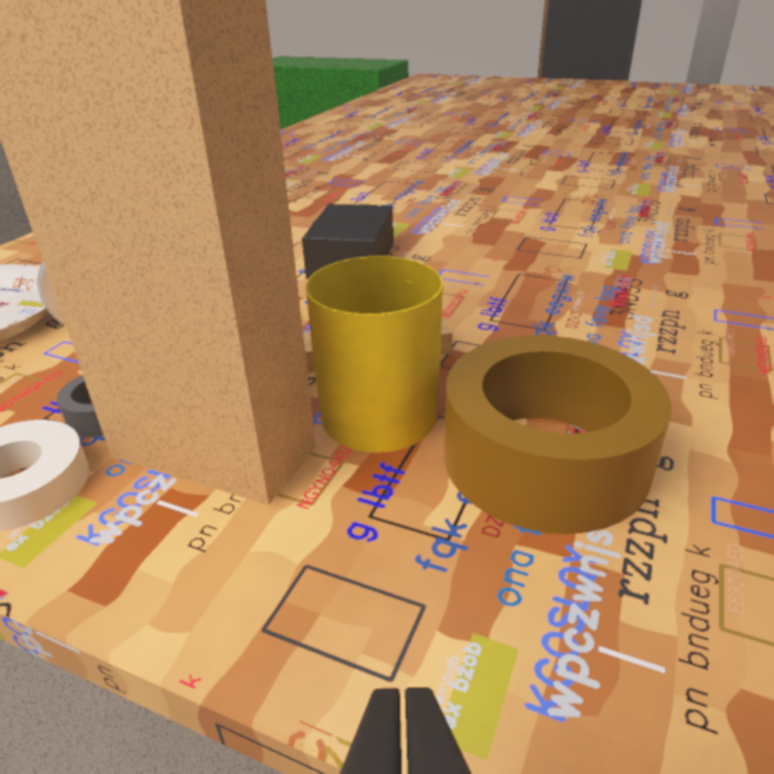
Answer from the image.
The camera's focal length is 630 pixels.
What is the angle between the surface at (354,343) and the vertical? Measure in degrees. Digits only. 0
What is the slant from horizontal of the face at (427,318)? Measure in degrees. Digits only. 90
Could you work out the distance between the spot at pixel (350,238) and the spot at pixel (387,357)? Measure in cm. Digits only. 24.2
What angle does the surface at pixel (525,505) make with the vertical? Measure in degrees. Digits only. 0
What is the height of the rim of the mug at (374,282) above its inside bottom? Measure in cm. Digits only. 8.7
